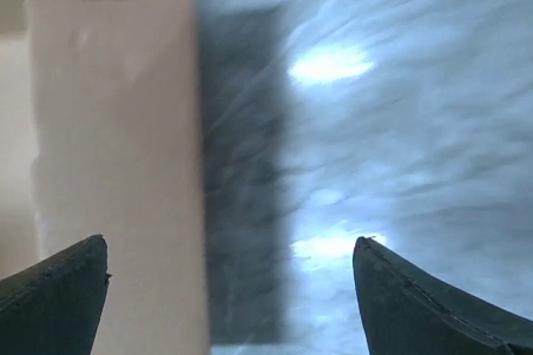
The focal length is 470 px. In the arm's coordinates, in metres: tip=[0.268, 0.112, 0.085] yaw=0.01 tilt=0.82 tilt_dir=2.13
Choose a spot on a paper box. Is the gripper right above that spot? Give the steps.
Paper box: pixel (20, 137)
Spot straight below the gripper: (315, 202)
Offset right in the image ≈ -0.202 m
Offset up in the image ≈ 0.023 m
Image right, in the arm's axes = (cos(yaw), sin(yaw)) = (cos(0.01), sin(0.01)) = (1.000, 0.010)
Image up, in the arm's axes = (-sin(yaw), cos(yaw)) = (-0.010, 1.000)
Move = offset right × image right + offset up × image up = -0.202 × (1.000, 0.010) + 0.023 × (-0.010, 1.000) = (-0.202, 0.021) m
Goal = tip + move = (0.268, 0.112) + (-0.202, 0.021) = (0.066, 0.133) m
Length of the move = √((-0.202)² + 0.021²) = 0.203 m
Lined up (within 0.02 m)? 0.203 ≥ 0.02, so no
